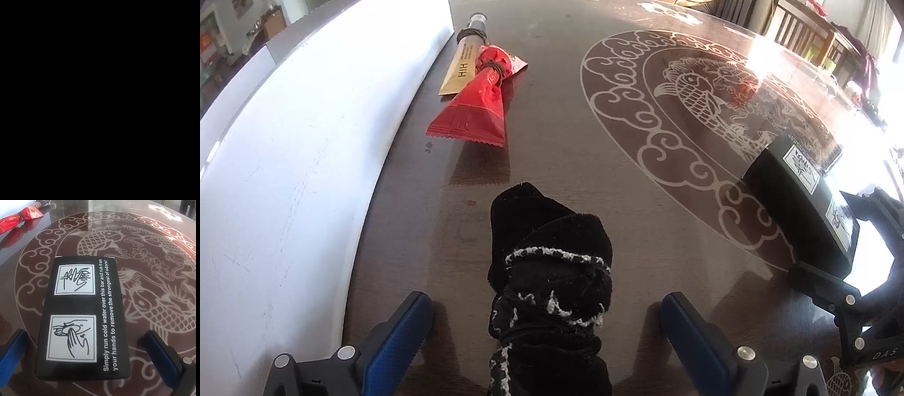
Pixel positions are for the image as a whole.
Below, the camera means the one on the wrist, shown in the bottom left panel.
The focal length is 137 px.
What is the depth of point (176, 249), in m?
0.192
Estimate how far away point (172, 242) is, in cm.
20.3
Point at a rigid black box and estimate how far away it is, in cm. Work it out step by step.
Position in the image: (83, 319)
Edges: (41, 318), (124, 318)
Apparent size = 124 − 41 = 83 px
Physical size ≈ 5.5 cm
Distance = focal length × physical size ÷ apparent size = 137 × 5.5 ÷ 83 = 9.1 cm
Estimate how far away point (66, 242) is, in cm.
18.9
